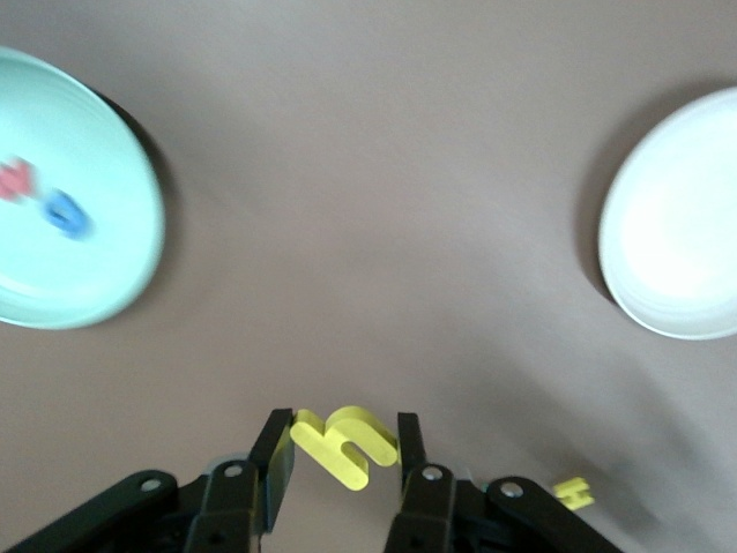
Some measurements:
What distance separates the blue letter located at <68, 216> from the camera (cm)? 34.1 centimetres or so.
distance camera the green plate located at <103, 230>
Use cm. Close to 35.0 centimetres.
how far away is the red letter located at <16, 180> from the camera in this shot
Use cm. Estimated at 33.2 centimetres.
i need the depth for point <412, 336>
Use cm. Around 39.5 centimetres.
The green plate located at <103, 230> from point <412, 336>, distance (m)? Just about 0.266 metres.
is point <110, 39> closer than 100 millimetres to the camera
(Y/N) N.
